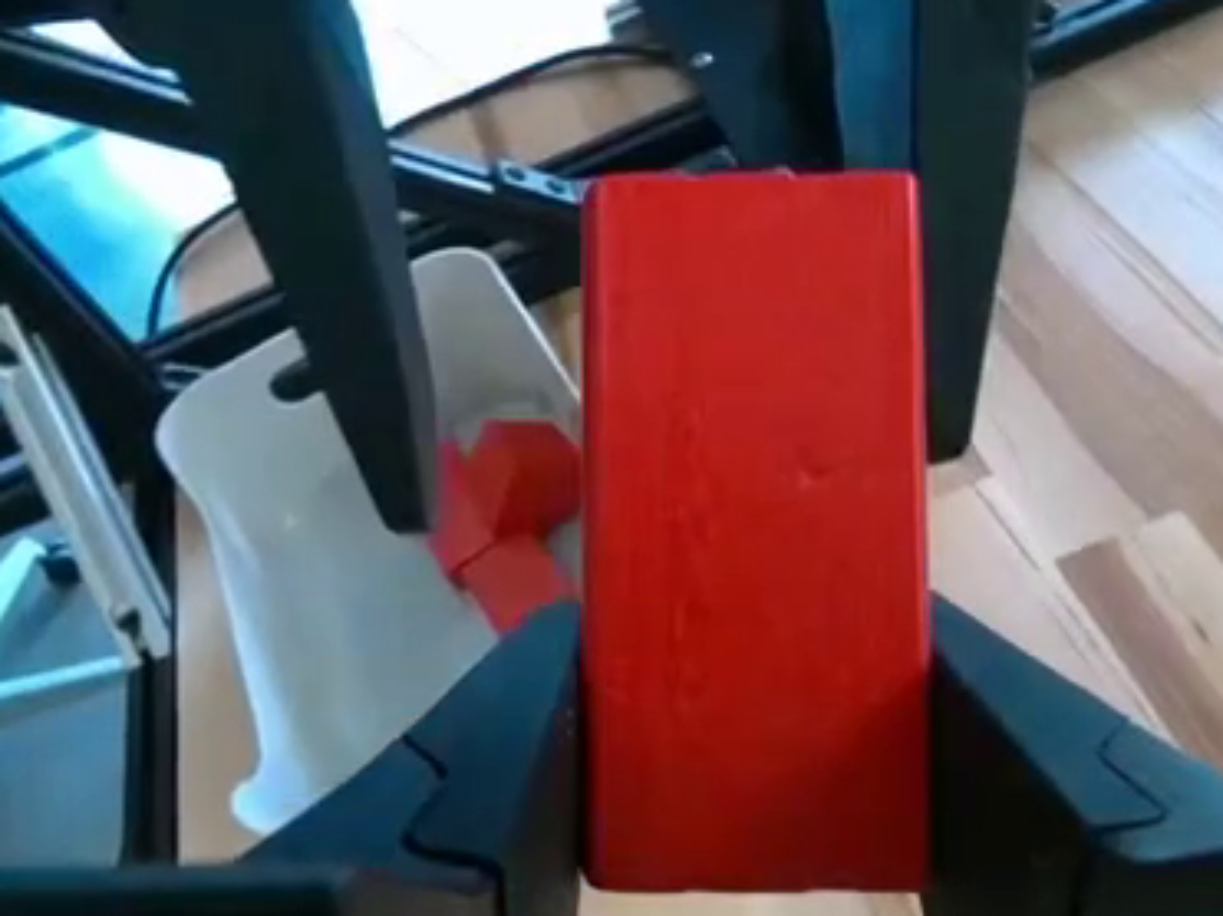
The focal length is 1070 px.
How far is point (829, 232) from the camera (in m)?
0.091
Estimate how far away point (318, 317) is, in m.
0.107
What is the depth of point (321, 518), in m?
0.429
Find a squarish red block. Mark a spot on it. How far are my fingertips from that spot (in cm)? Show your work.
Where the fingertips would meet: at (731, 643), depth ≈ 10.9 cm
Squarish red block: at (756, 571), depth ≈ 8.9 cm
Ahead = object depth - fingertip depth = 8.9 - 10.9 = -2.0 cm
Right of the fingertips ≈ 0.0 cm
Down from the fingertips ≈ -0.9 cm
Straight-line distance = √(ahead² + right² + down²) = √((-2.0)² + 0.0² + (-0.9)²) = 2.2 cm
